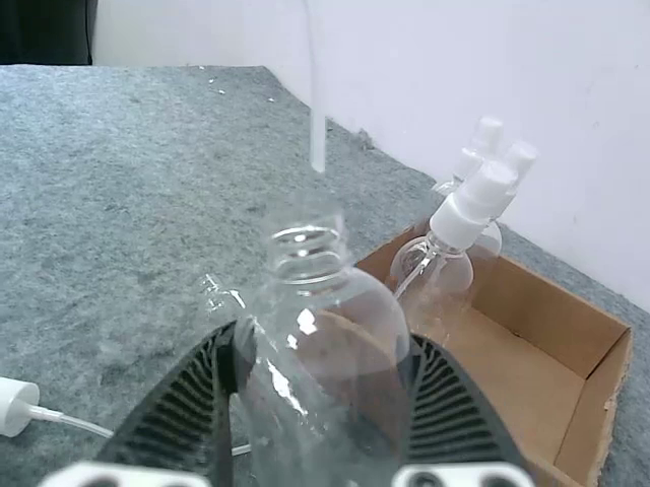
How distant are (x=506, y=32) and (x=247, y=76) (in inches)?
15.49

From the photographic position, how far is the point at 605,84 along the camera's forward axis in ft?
1.488

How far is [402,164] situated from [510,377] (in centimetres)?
34.2

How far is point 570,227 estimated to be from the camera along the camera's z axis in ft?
1.681

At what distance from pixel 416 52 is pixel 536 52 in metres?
0.147

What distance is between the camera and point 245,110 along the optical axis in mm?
616

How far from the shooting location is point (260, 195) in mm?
453

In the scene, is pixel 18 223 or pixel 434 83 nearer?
pixel 18 223

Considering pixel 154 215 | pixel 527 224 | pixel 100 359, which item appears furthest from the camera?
pixel 527 224

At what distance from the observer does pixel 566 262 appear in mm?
520

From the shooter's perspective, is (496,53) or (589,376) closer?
(589,376)

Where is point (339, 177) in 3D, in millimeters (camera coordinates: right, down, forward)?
(7, -80, 540)

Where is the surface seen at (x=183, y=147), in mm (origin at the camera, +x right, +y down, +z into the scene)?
(-159, -103, 485)

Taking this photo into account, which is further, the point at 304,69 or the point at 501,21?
the point at 304,69

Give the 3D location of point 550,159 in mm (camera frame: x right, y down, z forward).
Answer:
(240, -94, 508)

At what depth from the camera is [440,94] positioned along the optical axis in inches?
22.34

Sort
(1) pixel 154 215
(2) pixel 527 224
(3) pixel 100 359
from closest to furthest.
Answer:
1. (3) pixel 100 359
2. (1) pixel 154 215
3. (2) pixel 527 224

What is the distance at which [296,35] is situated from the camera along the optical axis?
2.321 feet

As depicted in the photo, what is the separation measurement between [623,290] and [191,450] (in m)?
0.528

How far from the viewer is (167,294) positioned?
0.312 metres

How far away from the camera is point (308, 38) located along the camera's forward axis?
0.692m

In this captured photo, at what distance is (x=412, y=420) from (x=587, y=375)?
12.53 inches

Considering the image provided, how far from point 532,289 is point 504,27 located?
0.987ft
